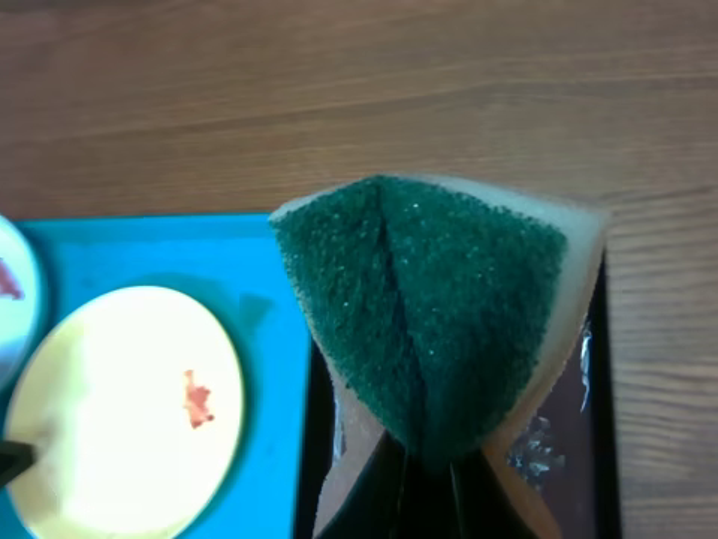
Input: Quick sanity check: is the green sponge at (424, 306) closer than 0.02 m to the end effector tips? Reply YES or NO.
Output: NO
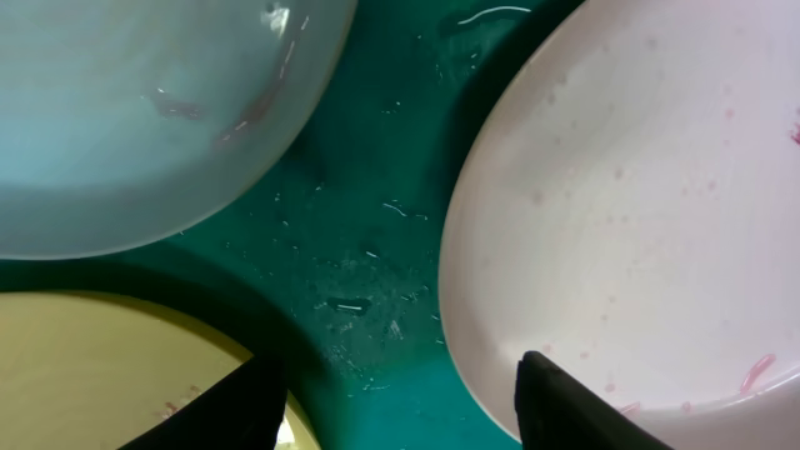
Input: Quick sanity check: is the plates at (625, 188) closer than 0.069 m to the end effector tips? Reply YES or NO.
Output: NO
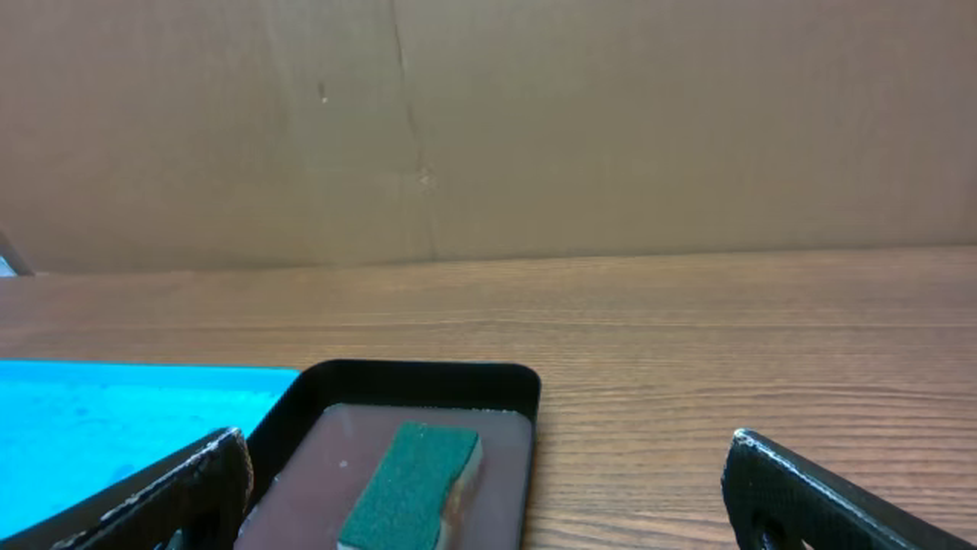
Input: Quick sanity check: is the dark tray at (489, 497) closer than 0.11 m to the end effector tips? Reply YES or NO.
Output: NO
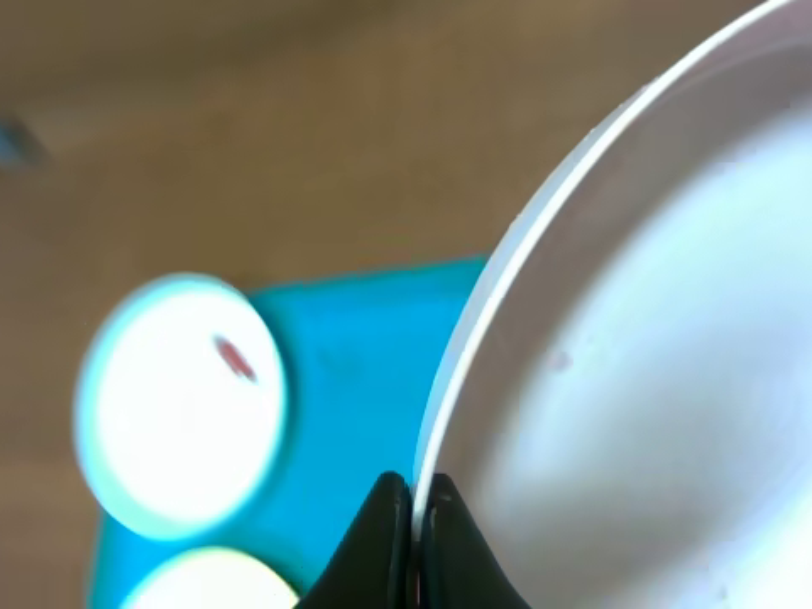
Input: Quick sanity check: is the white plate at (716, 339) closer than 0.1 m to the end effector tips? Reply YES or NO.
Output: YES
